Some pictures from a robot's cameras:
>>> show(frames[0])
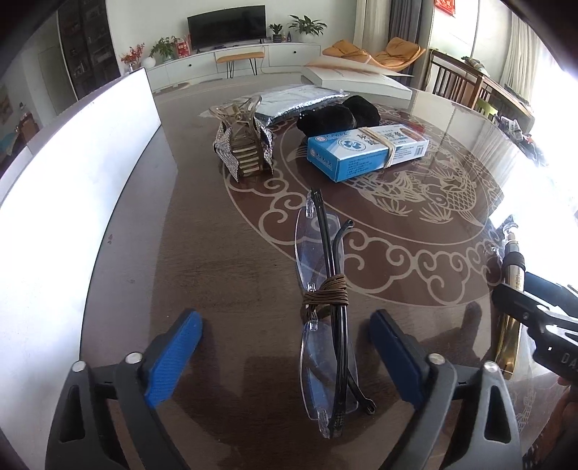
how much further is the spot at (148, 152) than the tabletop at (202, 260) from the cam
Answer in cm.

8.0

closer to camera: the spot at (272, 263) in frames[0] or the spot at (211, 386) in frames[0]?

spot at (211, 386) in frames[0]

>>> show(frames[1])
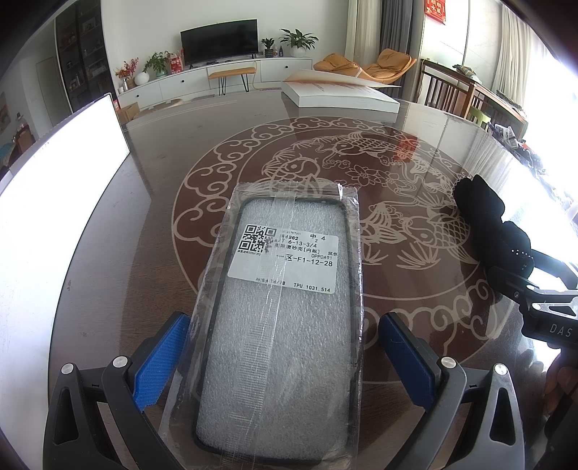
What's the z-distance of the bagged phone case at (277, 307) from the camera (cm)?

10.2

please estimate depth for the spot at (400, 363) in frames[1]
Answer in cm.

7.9

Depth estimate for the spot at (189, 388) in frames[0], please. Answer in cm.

9.7

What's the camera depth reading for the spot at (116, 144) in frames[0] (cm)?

16.2

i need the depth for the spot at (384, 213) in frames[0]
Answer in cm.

16.0

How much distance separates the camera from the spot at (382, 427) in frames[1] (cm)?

7.9

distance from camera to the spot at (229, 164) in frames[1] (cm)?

20.6

